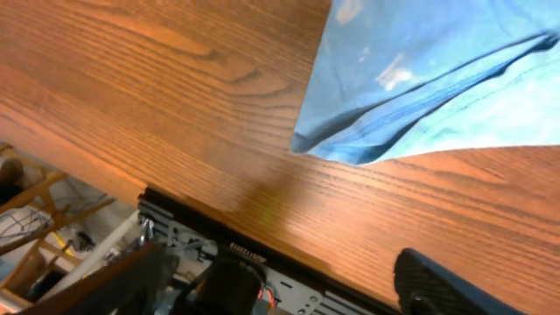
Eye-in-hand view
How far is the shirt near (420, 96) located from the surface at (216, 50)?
Approximately 15.8 cm.
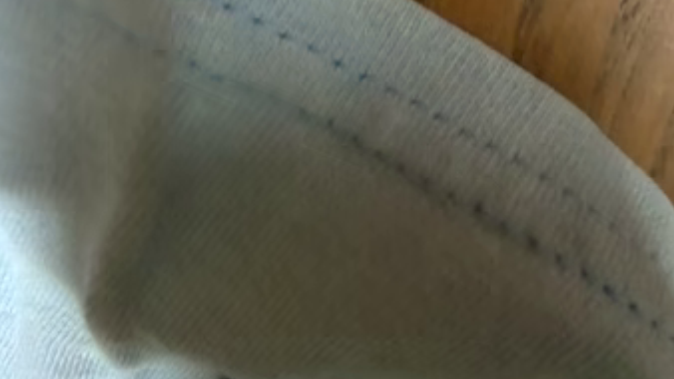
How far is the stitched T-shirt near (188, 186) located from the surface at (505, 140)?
Approximately 3.5 cm.
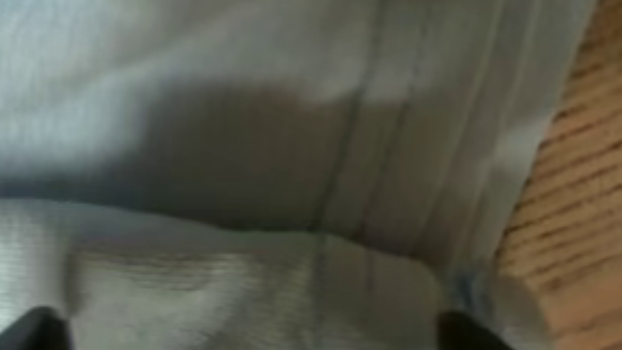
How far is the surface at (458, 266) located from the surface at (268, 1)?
Approximately 5.3 cm.
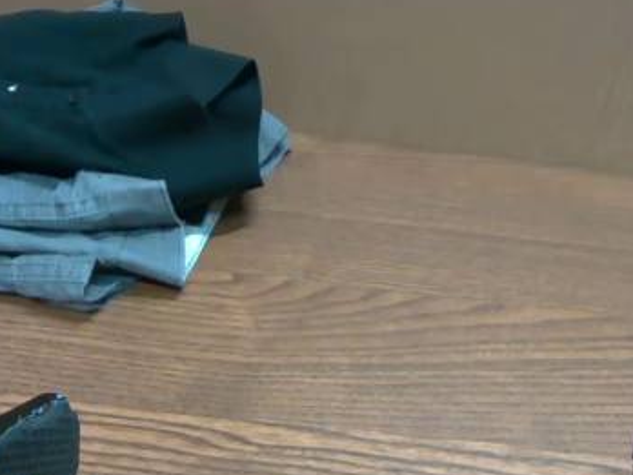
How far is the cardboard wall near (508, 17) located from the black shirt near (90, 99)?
Approximately 36.2 cm.
